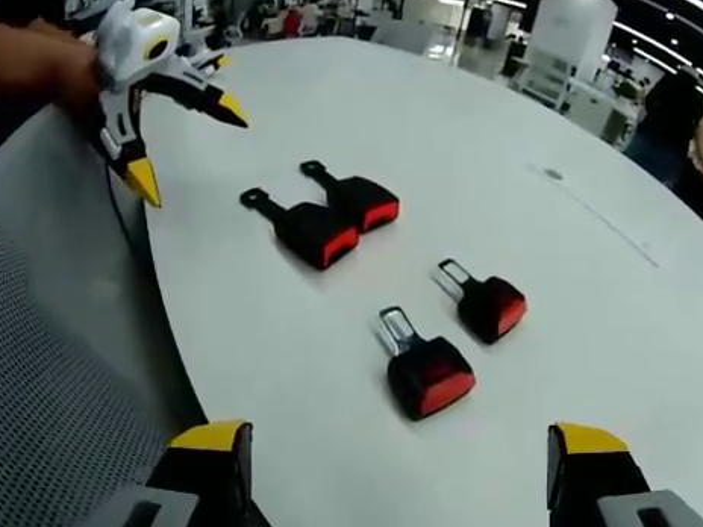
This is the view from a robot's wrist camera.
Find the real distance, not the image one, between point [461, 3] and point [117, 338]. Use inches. Approximately 242.9 in.
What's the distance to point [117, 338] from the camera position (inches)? I'd estimate 9.6 in.
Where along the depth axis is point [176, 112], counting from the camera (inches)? Estimated at 23.6 in.
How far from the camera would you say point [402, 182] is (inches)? Roughly 16.4 in from the viewpoint.
